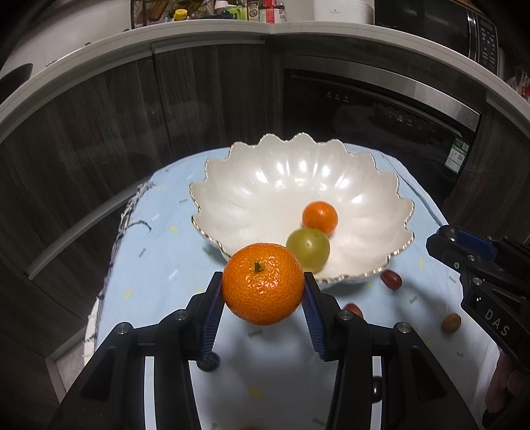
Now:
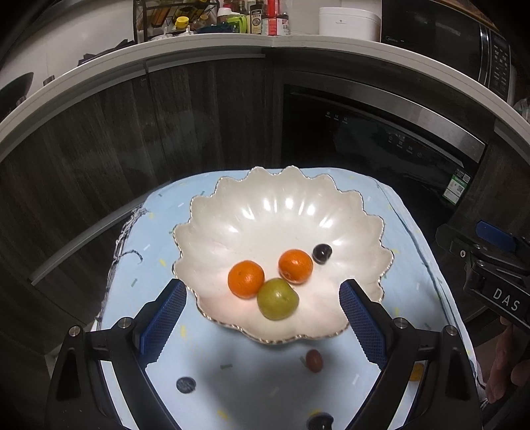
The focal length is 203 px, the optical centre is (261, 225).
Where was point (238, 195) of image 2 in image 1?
[251, 160]
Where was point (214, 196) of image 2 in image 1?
[228, 160]
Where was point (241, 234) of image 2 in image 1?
[257, 196]
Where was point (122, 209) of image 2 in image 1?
[125, 192]
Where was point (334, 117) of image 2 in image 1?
[334, 97]
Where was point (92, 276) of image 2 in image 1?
[92, 267]
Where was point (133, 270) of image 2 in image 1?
[141, 240]
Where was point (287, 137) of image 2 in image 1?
[288, 120]
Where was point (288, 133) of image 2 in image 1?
[288, 116]
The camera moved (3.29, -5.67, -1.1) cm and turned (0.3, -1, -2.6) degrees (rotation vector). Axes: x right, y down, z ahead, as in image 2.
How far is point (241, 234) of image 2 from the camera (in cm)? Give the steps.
In image 1: (257, 196)
Lens distortion: small
With the camera's turn undone = (257, 196) rotated by (-0.3, 1, 2.6) degrees = (262, 197)
Disparity in y = 197 - 234 = -37 px
Pixels from centre = 197 - 225 = -28 px
Depth = (focal length * move down - pixels from centre * move ahead) / disparity = (203 * (-5.67) - (-28) * (-1.1)) / (-37) = (-1151.01 - 30.8) / (-37) = -1181.81 / (-37) = 31.9 cm
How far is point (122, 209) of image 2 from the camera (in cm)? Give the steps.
In image 1: (125, 192)
Lens distortion: too large to triangulate
Depth ~ 45.7 cm
